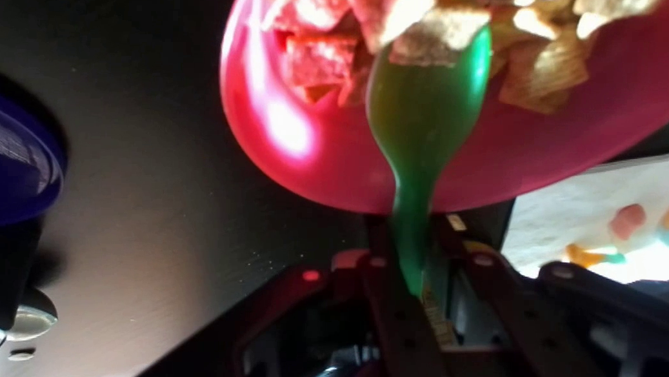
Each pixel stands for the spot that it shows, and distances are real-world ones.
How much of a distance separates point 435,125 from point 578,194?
159mm

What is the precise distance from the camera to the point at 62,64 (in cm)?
15.3

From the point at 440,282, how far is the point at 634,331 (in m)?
0.051

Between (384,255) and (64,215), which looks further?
(64,215)

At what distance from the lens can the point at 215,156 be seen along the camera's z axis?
0.198m

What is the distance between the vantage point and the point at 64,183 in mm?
199

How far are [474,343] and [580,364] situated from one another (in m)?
0.035

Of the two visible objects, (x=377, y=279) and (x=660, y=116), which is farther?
(x=660, y=116)

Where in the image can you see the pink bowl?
(330,171)

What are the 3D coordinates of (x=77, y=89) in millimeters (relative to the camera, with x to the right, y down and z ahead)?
(-89, -34, 162)

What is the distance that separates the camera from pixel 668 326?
0.101m

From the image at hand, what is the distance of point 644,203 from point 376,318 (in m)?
0.238

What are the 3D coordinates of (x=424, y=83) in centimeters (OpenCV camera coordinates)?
(2.4, -2.8, 12.6)

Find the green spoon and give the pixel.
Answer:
(424, 111)

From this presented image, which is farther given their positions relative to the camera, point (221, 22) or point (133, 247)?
point (133, 247)

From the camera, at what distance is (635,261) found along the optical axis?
0.325m

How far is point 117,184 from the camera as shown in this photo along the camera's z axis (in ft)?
0.676

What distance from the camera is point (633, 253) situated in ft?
1.034

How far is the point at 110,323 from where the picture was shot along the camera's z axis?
329 millimetres
